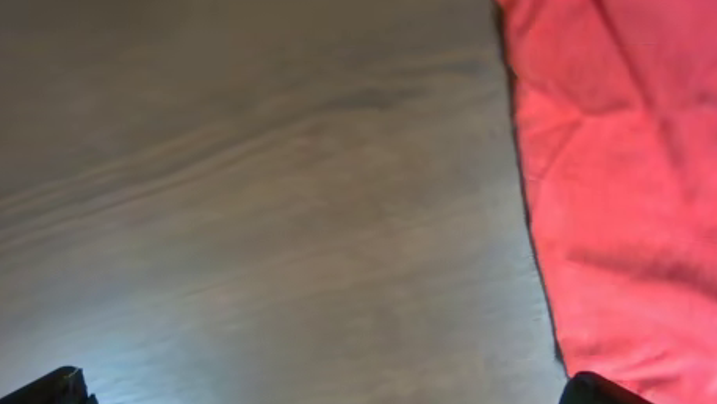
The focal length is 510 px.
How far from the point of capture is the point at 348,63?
0.286 metres

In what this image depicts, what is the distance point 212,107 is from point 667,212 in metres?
0.266

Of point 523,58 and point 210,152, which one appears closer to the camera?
point 523,58

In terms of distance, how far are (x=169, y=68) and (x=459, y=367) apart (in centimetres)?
26.1

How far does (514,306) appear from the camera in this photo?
319 mm

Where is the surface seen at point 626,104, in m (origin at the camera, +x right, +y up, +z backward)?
(0.141, 0.052, -0.277)

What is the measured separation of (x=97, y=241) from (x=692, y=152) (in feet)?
1.186

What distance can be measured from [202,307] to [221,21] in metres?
0.186

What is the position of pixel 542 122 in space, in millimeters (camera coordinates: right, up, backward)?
(99, 43, -283)

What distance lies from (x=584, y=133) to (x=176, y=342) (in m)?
0.294

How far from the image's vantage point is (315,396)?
1.154ft

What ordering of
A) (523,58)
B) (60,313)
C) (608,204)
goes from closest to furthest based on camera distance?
(523,58)
(608,204)
(60,313)

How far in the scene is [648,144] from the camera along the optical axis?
282mm

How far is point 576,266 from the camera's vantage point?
30.5 centimetres

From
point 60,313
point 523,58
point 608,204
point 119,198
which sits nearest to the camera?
point 523,58

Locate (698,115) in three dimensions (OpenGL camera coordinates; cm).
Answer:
(17.5, 4.5, -27.2)

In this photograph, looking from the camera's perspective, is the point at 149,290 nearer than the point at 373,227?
No

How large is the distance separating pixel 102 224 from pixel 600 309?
32.0cm

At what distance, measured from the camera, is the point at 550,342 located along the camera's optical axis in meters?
0.324

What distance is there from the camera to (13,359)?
37.0 cm

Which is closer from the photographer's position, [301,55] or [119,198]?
[301,55]

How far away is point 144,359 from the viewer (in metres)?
0.357

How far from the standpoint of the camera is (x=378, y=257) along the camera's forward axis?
318 millimetres
